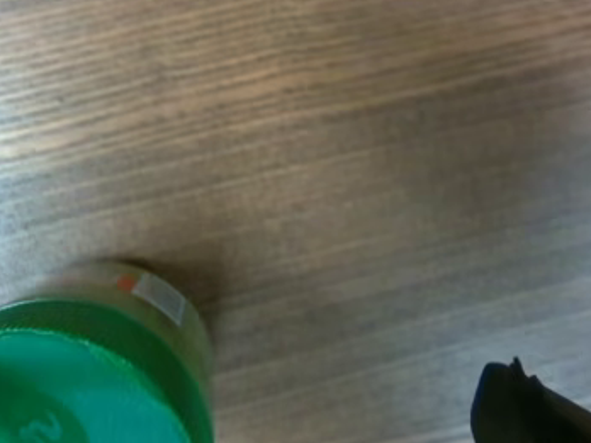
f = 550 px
- Depth reading at point column 330, row 387? Answer in a sentence.
- The range from the camera to point column 330, row 387 is 20.5 centimetres.
- Point column 106, row 68 vs point column 413, row 89: is the first one farther from the camera?
- No.
- how about point column 411, row 5, is it farther than 45 centimetres from the camera
- No.
- Point column 337, row 155 from point column 413, row 89, distance? Reply in plain English.
- Straight-line distance, point column 337, row 155 to point column 413, row 89: 3.4 centimetres.
